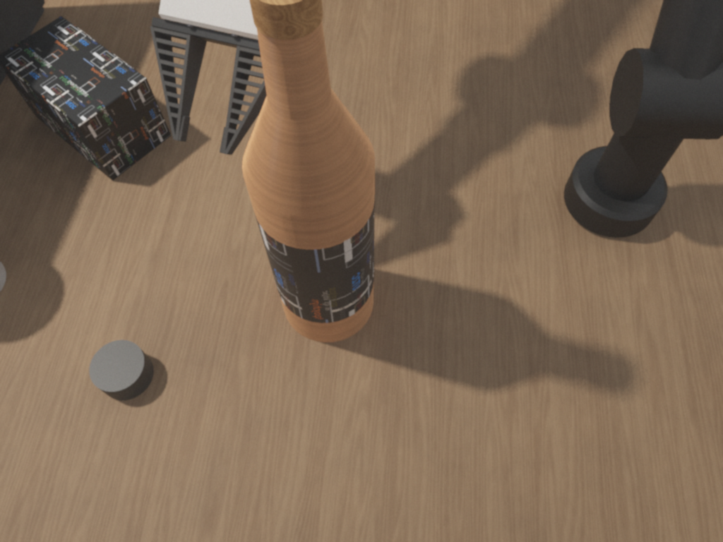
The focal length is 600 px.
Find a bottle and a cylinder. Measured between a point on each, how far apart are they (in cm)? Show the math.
Bottle: at (311, 178), depth ≈ 31.3 cm
Cylinder: at (121, 370), depth ≈ 45.7 cm
Gap in the image plane ≈ 19.9 cm
Depth gap = 45.7 - 31.3 = 14.4 cm
Total distance = sqrt(gap in the image plane^2 + depth gap^2) = sqrt(19.9^2 + 14.4^2) = 24.6 cm
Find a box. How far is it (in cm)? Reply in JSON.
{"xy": [87, 96], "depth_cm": 51.8}
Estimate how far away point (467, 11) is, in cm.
67.6
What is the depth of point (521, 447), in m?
0.449
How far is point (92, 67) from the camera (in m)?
0.535
